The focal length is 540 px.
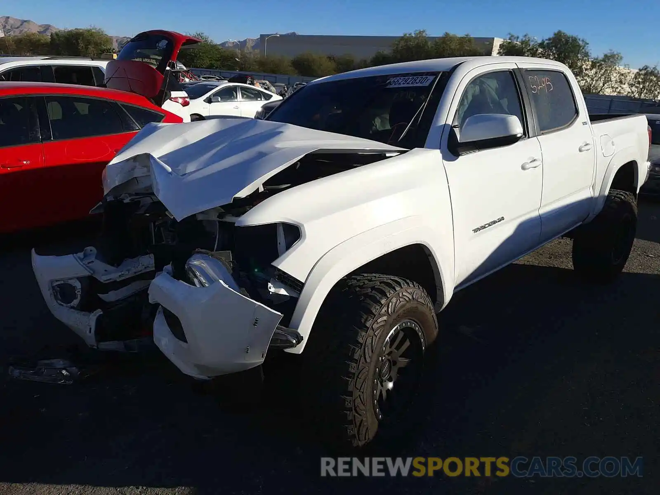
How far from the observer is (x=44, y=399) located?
3.09m

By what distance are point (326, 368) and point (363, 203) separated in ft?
2.50

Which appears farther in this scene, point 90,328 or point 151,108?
point 151,108

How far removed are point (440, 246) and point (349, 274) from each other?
565mm

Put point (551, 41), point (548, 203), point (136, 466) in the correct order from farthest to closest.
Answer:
1. point (551, 41)
2. point (548, 203)
3. point (136, 466)

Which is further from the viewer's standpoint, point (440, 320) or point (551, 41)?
point (551, 41)

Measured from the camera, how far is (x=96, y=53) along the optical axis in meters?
57.7

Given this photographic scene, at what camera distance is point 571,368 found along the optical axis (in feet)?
11.8

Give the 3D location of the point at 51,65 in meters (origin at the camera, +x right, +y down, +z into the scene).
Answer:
(-4.67, -3.05, 9.08)

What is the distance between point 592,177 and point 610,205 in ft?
1.54

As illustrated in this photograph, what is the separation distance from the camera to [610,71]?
4541 centimetres

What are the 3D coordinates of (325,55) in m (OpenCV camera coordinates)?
(-0.53, -23.69, 66.88)

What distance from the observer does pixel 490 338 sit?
13.1 feet

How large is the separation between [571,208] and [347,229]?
2542 millimetres

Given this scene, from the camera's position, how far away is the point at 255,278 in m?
2.41

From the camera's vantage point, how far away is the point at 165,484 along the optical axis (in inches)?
98.6

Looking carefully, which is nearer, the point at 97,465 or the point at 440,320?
the point at 97,465

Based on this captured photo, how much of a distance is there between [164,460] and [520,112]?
3.12 metres

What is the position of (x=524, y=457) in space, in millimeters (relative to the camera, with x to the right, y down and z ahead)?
(983, 1064, 2744)

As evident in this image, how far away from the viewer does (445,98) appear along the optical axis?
324 cm

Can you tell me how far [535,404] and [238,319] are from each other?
2010 mm

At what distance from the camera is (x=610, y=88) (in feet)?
150

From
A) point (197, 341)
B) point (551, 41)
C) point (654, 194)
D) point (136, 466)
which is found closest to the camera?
point (197, 341)
